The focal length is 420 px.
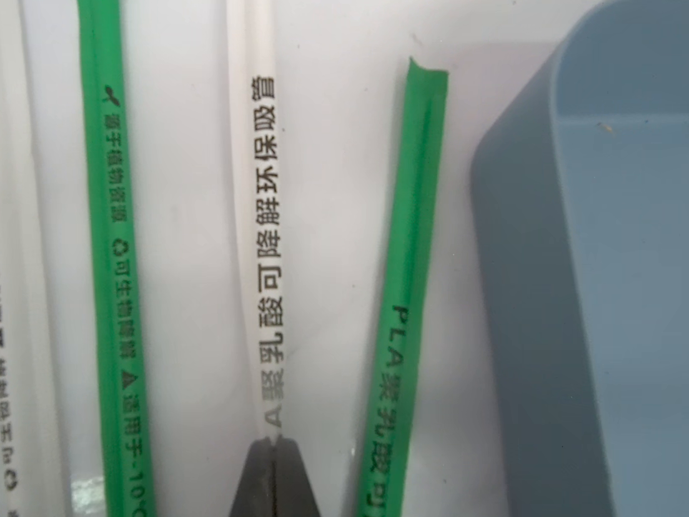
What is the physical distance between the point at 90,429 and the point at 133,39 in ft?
0.312

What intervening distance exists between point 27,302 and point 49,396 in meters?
0.022

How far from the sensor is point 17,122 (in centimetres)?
9.5

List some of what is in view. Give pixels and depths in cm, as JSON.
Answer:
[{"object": "storage box", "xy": [654, 382], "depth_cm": 12.8}, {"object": "green straw", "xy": [401, 285], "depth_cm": 11.2}, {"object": "white printed straw", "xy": [258, 226], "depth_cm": 10.7}]

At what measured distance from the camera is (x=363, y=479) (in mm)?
107

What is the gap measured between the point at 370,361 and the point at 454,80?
0.079m

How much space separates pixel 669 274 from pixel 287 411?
4.37 inches

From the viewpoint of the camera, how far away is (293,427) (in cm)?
10.5

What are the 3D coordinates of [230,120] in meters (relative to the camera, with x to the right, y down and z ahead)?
(-0.031, -0.035, 0.109)

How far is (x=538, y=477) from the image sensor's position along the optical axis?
10.1cm

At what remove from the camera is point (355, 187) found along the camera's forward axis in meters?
0.116

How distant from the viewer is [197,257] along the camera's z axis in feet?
0.339

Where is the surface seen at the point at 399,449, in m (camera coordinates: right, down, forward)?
(0.012, 0.044, 0.110)

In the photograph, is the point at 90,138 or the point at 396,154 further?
the point at 396,154

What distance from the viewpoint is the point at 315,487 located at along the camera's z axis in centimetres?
10.5

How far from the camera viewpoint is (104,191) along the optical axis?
97mm

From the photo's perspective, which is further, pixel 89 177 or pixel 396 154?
pixel 396 154
